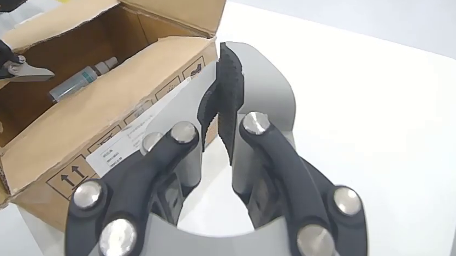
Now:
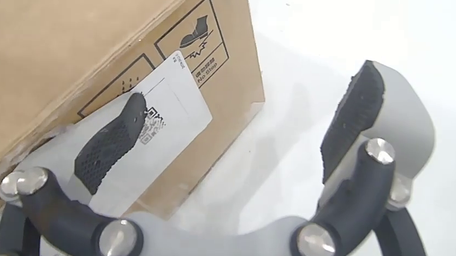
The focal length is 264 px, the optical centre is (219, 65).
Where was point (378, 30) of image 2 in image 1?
[302, 97]
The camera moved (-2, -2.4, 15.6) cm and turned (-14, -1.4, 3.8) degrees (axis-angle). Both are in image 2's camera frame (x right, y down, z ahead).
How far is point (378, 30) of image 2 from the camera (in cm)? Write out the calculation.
In image 1: (302, 97)
Lens distortion: too large to triangulate
Depth ≈ 26.3 cm
